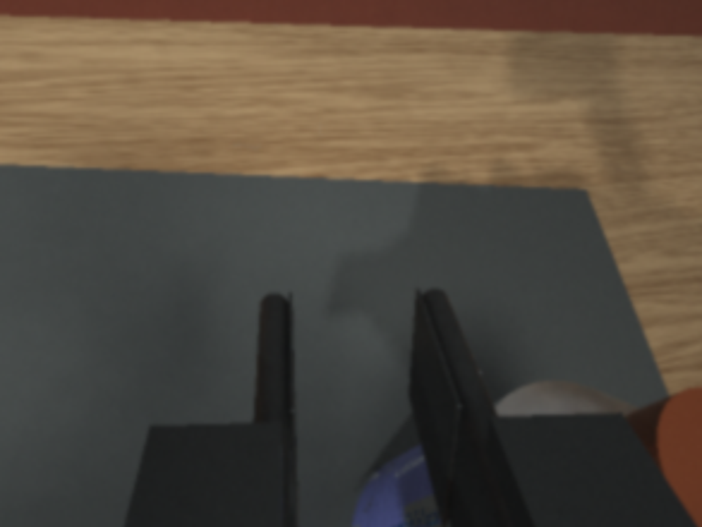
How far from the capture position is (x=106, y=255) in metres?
0.24

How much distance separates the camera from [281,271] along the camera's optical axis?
264 mm

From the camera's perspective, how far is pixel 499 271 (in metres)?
0.30

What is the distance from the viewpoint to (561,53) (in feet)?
1.30

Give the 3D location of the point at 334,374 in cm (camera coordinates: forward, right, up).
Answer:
(25.1, -0.7, -4.1)

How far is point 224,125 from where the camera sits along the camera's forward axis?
0.29 meters

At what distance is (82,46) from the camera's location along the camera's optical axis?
0.28 m

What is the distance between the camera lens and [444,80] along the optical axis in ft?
1.16

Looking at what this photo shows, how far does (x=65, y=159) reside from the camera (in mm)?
253

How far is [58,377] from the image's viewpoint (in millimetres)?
214
